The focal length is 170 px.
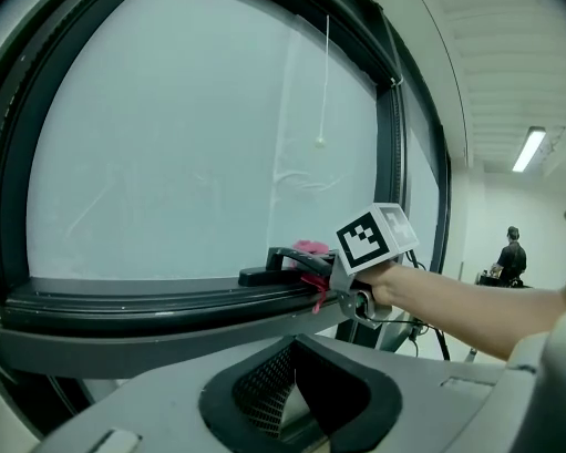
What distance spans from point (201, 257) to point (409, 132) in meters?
0.761

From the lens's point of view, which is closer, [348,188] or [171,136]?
[171,136]

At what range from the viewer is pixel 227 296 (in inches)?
8.10

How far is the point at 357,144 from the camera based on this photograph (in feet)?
1.497

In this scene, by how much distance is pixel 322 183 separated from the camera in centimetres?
38.5

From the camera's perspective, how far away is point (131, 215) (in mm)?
187

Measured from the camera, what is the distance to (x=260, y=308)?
0.220 m

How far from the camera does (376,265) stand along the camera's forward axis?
0.631 ft

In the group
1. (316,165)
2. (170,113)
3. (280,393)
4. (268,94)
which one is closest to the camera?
(280,393)

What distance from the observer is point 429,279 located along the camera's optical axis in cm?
15.4

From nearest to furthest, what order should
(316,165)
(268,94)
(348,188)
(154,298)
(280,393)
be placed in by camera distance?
(280,393), (154,298), (268,94), (316,165), (348,188)

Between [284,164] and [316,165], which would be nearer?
[284,164]

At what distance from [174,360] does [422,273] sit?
1.095ft

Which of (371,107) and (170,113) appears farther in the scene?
(371,107)

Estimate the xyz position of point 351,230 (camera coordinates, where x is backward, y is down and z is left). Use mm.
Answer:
(-193, 4, -83)

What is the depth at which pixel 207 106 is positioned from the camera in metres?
0.233

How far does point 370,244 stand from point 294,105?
32.7cm

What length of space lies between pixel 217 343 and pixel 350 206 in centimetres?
44.2

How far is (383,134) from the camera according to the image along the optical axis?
50.6 centimetres

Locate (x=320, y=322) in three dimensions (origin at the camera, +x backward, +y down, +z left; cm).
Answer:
(-29.9, 19.4, -7.6)

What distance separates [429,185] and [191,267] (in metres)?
1.543

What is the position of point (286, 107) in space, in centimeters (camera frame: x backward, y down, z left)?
(-31.5, -24.7, -0.6)

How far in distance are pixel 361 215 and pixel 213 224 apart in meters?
0.214
